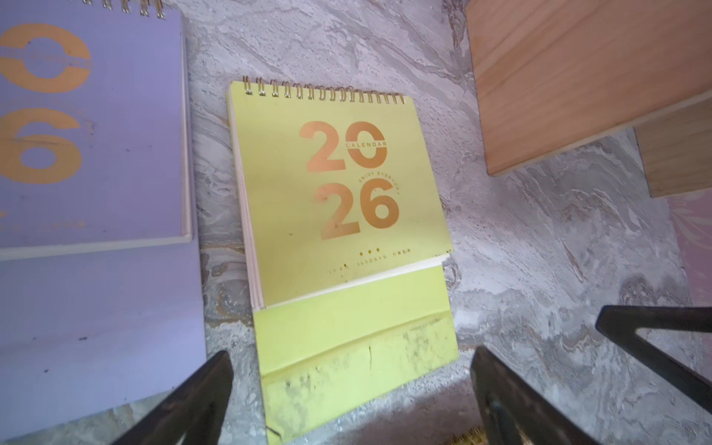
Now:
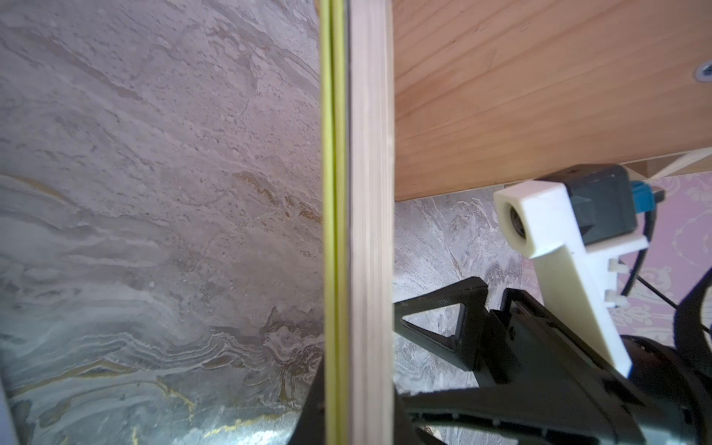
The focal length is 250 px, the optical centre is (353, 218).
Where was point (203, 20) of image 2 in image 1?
[323, 22]
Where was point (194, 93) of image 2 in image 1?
[314, 70]
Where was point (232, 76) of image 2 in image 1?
[341, 58]
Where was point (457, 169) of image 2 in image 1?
[563, 121]
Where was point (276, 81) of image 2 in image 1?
[374, 62]
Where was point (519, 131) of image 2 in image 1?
[648, 55]
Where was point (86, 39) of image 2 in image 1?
[256, 38]
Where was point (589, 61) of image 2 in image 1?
out of view
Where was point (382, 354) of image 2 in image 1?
moved
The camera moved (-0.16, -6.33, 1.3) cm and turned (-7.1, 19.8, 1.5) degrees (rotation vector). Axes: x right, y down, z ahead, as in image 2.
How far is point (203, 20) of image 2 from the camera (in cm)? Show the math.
Match in image 1: (323, 22)
Lens distortion: small, but non-square pixels can throw off triangulation
Depth by eye ≈ 16.1 cm
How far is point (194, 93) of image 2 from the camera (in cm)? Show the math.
Match in image 1: (314, 70)
Lens distortion: small, but non-square pixels can throw off triangulation
Depth by eye ≈ 15.3 cm
